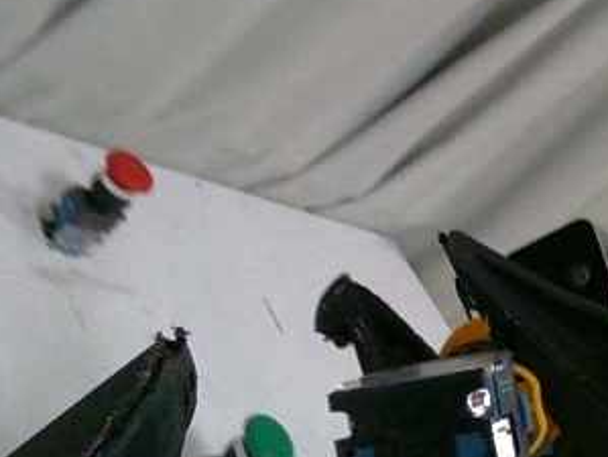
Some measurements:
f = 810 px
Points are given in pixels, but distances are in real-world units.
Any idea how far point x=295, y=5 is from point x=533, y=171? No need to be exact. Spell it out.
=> fifty-four centimetres
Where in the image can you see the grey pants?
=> grey pants not found
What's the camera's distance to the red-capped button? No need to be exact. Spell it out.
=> fifty-eight centimetres
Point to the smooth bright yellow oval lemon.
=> no smooth bright yellow oval lemon in this image
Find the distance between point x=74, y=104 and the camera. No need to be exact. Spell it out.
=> sixty-six centimetres
